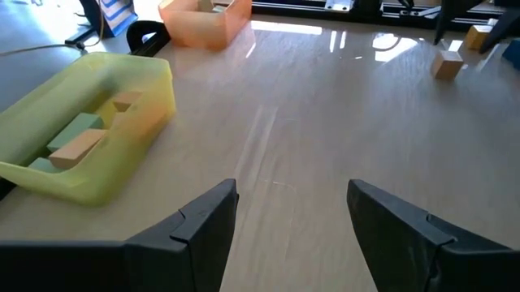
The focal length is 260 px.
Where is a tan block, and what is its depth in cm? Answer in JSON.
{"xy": [448, 62], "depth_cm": 38.1}
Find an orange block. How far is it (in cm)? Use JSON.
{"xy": [67, 156], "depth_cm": 27.3}
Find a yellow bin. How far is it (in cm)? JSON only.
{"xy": [103, 74], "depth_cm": 36.2}
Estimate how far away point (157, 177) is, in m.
0.29
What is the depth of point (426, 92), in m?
0.38
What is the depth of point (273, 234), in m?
0.24
